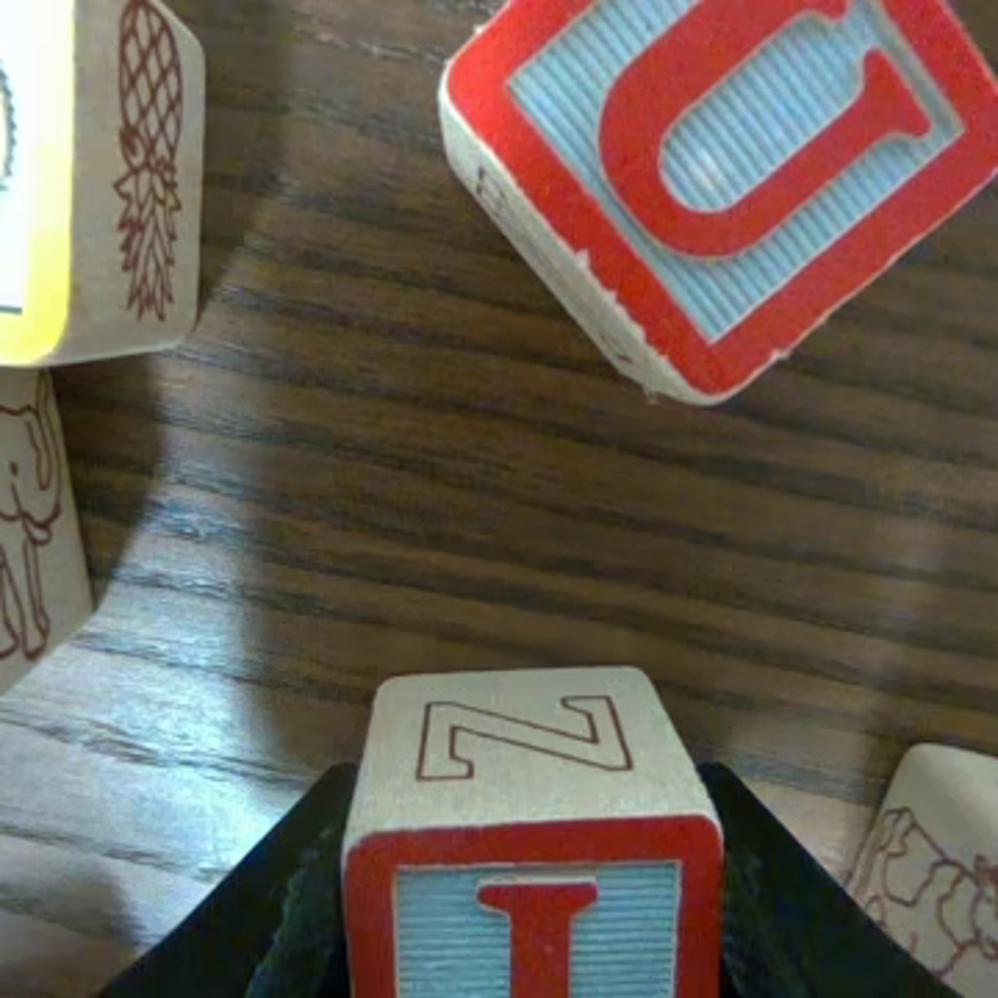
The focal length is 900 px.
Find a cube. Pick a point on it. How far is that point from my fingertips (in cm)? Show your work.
Where the fingertips would meet: at (508, 818), depth: about 9.5 cm
Cube: at (530, 833), depth: about 6.8 cm
Forward = object depth - fingertip depth = 6.8 - 9.5 = -2.7 cm
Right of the fingertips: about 0.2 cm
Down from the fingertips: about -0.8 cm
Straight-line distance = sqrt(forward^2 + right^2 + down^2) = sqrt((-2.7)^2 + 0.2^2 + (-0.8)^2) = 2.8 cm
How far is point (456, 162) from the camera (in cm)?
8.0
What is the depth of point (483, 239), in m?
0.089
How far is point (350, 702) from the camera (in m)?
0.099
